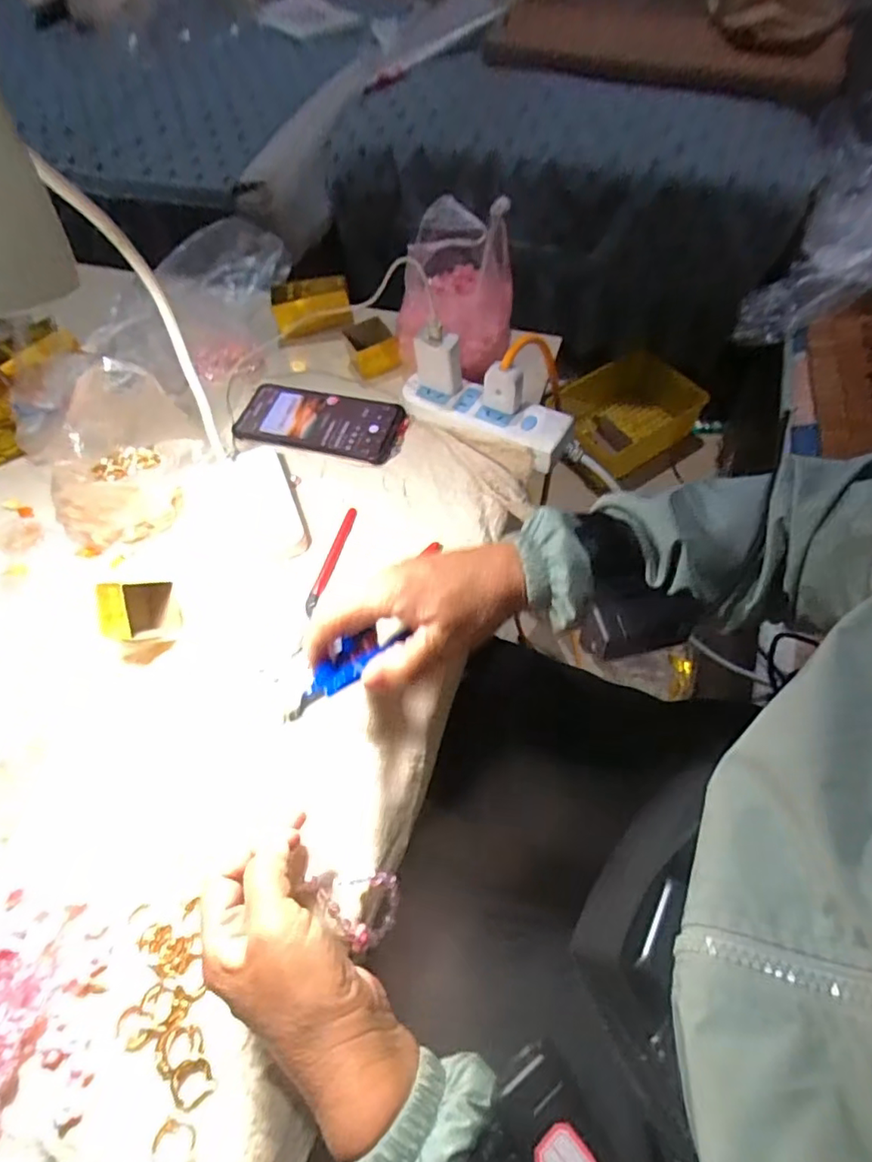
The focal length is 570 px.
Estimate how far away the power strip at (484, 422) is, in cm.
54.7
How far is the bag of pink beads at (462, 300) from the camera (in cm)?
53.8
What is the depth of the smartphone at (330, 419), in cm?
57.1
